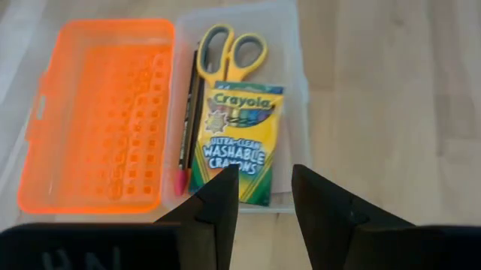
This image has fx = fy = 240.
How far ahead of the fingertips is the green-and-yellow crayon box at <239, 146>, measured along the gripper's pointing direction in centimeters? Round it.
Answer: 10
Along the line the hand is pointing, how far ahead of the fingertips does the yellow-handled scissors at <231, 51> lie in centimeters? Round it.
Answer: 19
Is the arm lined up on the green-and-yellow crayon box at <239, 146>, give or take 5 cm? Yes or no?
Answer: yes
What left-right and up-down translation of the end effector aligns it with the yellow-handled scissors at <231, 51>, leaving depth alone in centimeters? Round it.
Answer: left by 2, then up by 5
